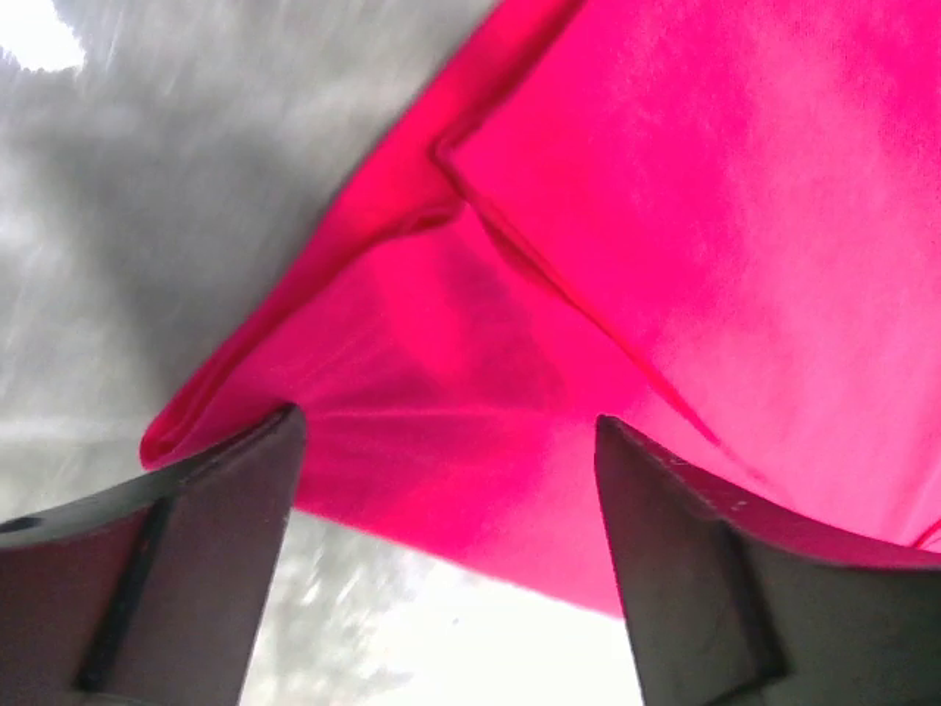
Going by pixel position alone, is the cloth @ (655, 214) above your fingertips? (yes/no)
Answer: Yes
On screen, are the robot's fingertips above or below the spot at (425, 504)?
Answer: Above
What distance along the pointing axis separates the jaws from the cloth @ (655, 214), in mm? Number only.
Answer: 47
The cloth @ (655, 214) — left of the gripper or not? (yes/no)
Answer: No
